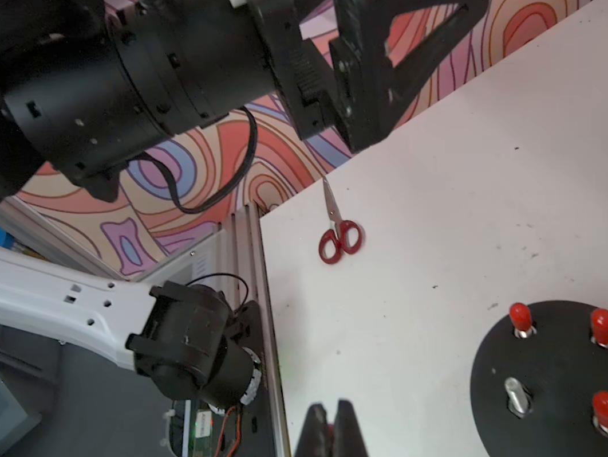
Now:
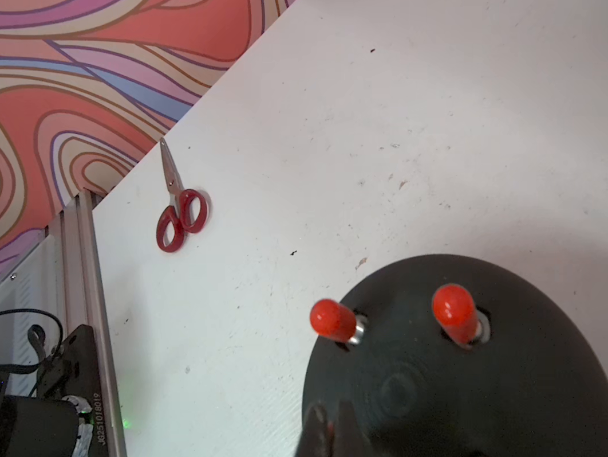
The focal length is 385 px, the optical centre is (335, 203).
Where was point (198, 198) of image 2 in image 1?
[355, 228]
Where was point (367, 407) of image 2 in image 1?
[538, 368]
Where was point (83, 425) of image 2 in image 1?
[255, 370]
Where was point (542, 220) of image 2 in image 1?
out of view
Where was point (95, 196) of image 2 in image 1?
[260, 208]
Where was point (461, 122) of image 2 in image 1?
[589, 220]
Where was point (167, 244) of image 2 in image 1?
[327, 257]
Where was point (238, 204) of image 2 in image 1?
[390, 241]
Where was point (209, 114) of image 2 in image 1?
[369, 169]
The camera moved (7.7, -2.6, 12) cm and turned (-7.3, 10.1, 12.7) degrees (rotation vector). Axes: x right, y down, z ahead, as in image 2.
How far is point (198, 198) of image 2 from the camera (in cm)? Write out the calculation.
In image 1: (355, 228)
Lens distortion: small
Without the rotation = (355, 228) rotated by (7.3, -10.1, -12.7) degrees = (287, 182)
Parallax in x = 287 - 198 = 89 px
Pixels from centre = 287 - 335 = -48 px
Depth = (focal length * move right - pixels from centre * move ahead) / parallax = (385 * 7.7 - (-48) * 12) / 89 = (2964.5 - (-576)) / 89 = 3540.5 / 89 = 39.8 cm
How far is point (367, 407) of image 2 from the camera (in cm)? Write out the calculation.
In image 1: (538, 368)
Lens distortion: small, but non-square pixels can throw off triangulation
Estimated depth ~ 12.2 cm
